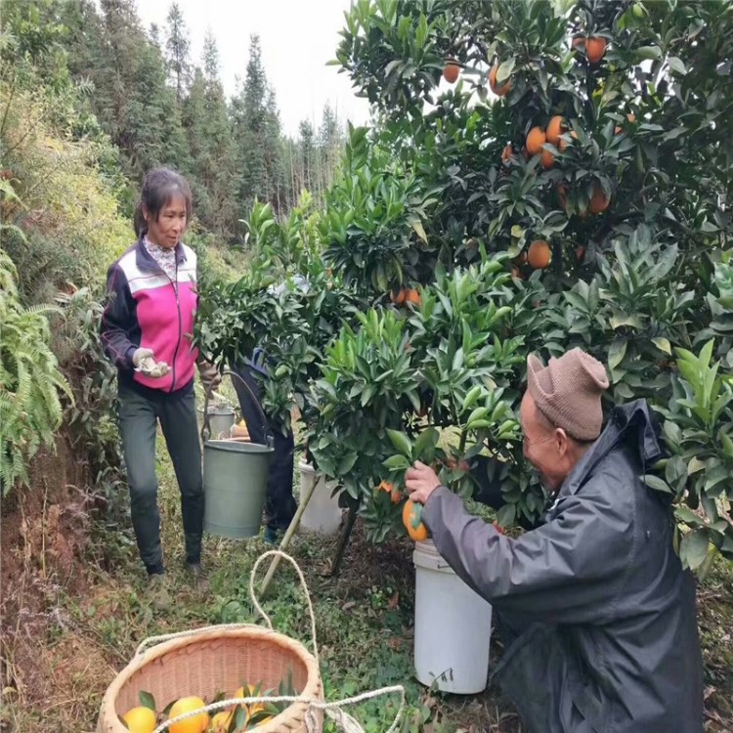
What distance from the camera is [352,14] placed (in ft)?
9.08

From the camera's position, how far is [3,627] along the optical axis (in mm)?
2438

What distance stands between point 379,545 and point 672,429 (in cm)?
234

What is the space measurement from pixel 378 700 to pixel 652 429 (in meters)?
1.64

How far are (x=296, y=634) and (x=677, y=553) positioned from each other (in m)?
1.85

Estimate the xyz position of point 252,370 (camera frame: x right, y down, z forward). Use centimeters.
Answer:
(-59, 2, 349)

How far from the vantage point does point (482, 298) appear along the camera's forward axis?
8.41 feet

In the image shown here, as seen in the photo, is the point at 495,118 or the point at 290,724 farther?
the point at 495,118

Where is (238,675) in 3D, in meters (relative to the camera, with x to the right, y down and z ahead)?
(-0.43, 1.05, 2.29)

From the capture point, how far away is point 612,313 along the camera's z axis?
2346mm

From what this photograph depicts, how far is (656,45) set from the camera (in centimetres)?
249

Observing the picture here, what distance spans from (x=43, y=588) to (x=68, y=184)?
2.31 meters

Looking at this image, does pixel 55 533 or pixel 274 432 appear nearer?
pixel 55 533

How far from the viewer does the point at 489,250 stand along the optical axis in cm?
296

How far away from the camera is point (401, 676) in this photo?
290cm

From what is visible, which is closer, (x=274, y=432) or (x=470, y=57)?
(x=470, y=57)

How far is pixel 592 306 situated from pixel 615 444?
627 mm

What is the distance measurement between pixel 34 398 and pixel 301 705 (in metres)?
1.45

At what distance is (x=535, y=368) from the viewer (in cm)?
211

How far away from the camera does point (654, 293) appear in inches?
89.4

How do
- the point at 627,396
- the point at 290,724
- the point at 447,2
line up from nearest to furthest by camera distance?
the point at 290,724 < the point at 627,396 < the point at 447,2

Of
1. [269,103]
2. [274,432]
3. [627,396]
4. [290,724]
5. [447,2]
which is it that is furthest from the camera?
[269,103]

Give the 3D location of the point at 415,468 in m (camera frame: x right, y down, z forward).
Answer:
(0.16, 0.33, 2.19)
